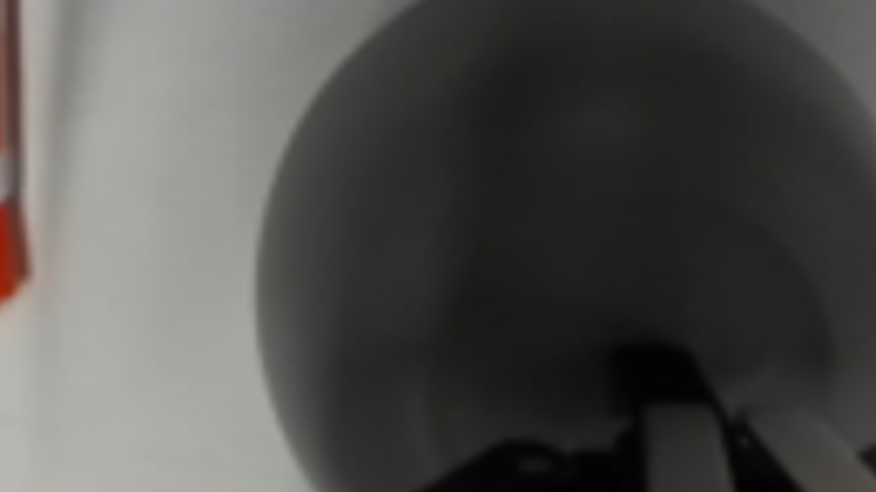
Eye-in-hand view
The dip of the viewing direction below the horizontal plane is 76 deg.
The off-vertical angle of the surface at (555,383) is 76 deg.
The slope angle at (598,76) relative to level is 42 deg.
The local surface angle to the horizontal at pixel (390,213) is 43 deg.
